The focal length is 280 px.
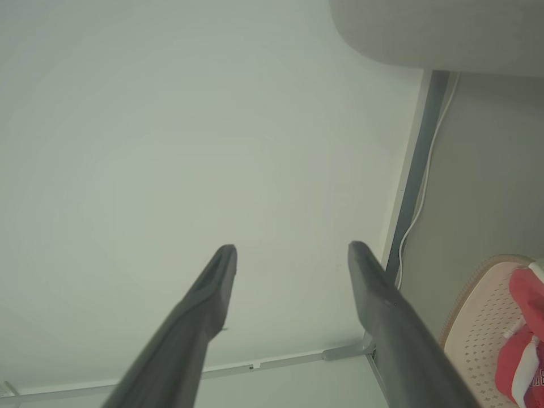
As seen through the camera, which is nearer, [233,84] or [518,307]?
[518,307]

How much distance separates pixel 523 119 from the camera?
458mm

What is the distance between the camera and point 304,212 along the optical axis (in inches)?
29.48

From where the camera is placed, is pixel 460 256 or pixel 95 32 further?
pixel 460 256

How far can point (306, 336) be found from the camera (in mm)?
972

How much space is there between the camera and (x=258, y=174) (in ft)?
2.235

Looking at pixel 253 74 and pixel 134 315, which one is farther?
pixel 134 315

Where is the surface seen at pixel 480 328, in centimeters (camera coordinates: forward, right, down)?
(44.8, 36.8, 22.0)

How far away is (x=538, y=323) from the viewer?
0.315 m

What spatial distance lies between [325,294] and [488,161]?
1.938 feet

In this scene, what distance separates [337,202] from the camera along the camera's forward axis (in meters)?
0.751

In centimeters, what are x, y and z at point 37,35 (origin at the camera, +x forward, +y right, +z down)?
(50.5, -40.2, -29.0)

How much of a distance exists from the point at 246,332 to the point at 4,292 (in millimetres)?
659

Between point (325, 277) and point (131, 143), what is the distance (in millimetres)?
637

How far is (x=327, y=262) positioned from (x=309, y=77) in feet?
1.668

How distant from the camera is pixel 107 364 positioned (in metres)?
0.873

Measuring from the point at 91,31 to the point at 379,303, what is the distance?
0.649 m

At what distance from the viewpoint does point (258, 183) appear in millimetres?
692

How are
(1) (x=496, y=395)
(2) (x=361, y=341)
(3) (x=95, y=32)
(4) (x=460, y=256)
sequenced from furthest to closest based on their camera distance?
(2) (x=361, y=341), (4) (x=460, y=256), (3) (x=95, y=32), (1) (x=496, y=395)

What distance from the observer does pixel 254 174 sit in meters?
0.681

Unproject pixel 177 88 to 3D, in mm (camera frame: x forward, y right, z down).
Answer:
(579, -185, -227)

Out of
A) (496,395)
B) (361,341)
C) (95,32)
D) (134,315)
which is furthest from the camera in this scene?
(361,341)

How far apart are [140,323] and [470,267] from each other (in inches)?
35.07
